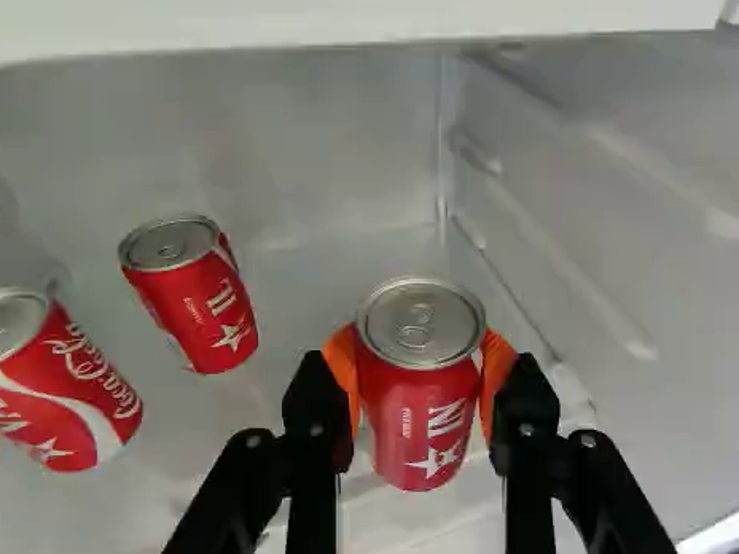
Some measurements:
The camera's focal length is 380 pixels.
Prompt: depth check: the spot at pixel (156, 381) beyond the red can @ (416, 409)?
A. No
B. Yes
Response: B

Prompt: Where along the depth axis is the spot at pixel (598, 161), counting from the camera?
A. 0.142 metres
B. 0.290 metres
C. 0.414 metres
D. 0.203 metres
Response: D

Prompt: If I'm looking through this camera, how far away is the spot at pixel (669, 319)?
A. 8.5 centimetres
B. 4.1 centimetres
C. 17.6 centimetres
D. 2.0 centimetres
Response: C

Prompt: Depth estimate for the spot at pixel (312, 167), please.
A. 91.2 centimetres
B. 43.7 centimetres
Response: B

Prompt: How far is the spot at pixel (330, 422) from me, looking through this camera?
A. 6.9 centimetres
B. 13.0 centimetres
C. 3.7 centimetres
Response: B

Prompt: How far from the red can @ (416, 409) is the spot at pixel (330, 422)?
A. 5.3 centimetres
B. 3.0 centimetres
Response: A

